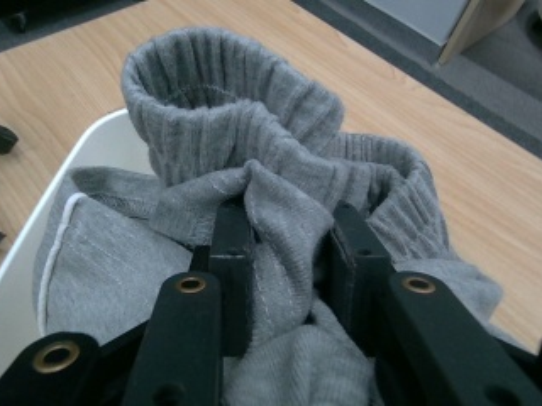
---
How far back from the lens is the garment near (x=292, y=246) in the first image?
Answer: 8.9 cm
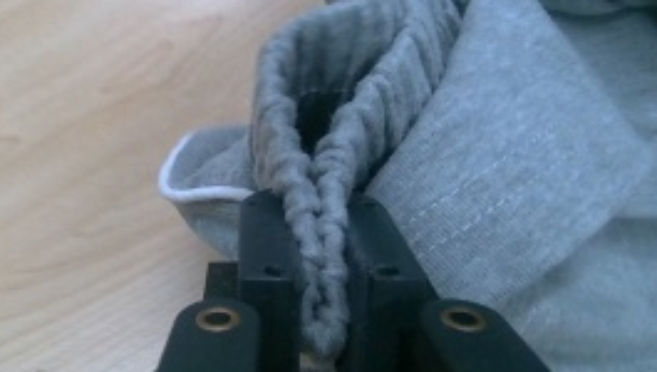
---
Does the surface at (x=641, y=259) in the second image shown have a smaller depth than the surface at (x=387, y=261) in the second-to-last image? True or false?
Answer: false
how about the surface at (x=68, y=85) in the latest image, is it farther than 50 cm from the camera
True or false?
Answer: false
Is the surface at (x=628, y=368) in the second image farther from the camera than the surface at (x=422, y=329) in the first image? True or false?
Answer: true
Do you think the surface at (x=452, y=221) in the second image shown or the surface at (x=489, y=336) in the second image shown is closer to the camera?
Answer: the surface at (x=489, y=336) in the second image shown
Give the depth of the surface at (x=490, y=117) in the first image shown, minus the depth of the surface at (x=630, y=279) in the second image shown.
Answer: 111.8 cm
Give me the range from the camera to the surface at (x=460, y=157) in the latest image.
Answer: 13.4 cm
